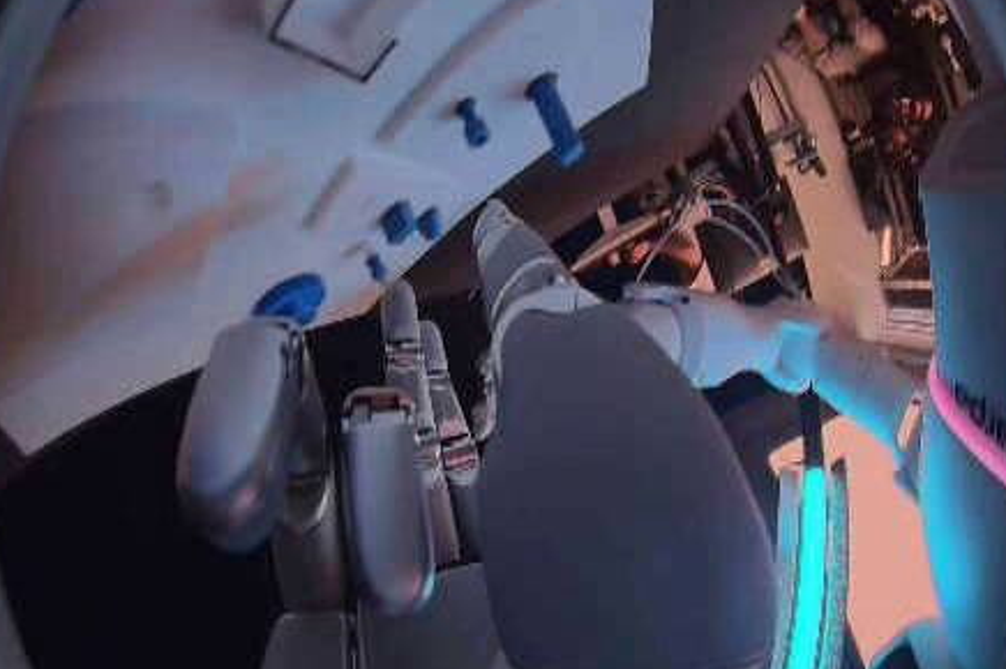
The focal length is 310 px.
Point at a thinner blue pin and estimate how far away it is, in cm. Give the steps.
Pixel: (568, 146)
Opposite edges: (538, 78), (571, 162)
Apparent size = √((571 - 538)² + (162 - 78)²) = 90 px
Physical size ≈ 4.6 cm
Distance from the camera = focal length · physical size / apparent size = 310 · 4.6 / 90 = 15.8 cm
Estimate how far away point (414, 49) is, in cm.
9.8
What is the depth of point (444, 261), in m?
0.411
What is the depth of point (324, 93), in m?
0.092
